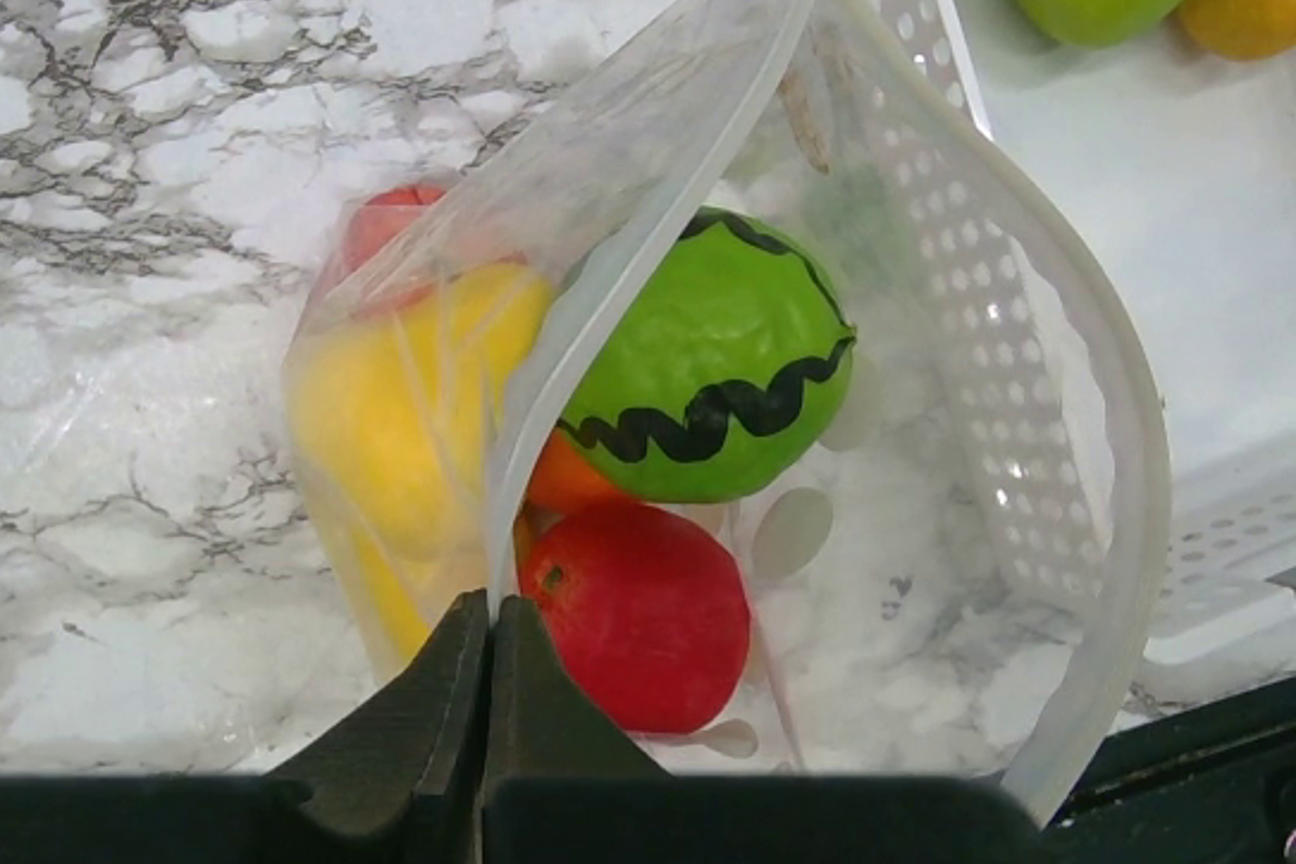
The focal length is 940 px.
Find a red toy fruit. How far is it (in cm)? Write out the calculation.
Location: (636, 590)
Endpoints: (590, 508), (710, 722)
Apparent size = √((710 - 590)² + (722 - 508)²) = 245 px
Physical size ≈ 7.5 cm
Distance = focal length · physical size / apparent size = 940 · 7.5 / 245 = 28.8 cm
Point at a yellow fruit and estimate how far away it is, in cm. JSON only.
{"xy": [1239, 8], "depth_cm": 34.6}
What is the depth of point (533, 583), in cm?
29.9
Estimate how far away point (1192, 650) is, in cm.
31.8
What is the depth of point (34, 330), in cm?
34.3
